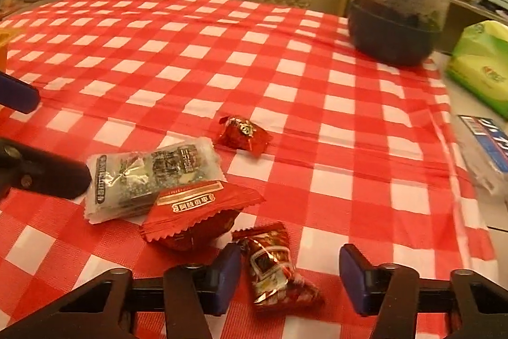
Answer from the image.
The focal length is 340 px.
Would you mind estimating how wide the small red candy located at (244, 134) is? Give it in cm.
~2.2 centimeters
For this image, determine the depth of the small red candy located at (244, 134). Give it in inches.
~9.2 inches
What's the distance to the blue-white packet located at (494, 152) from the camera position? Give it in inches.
~9.6 inches
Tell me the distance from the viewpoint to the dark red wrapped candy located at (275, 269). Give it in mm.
~150 millimeters
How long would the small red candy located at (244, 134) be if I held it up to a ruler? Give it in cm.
~3.7 centimeters
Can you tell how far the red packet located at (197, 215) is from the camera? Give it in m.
~0.136 meters
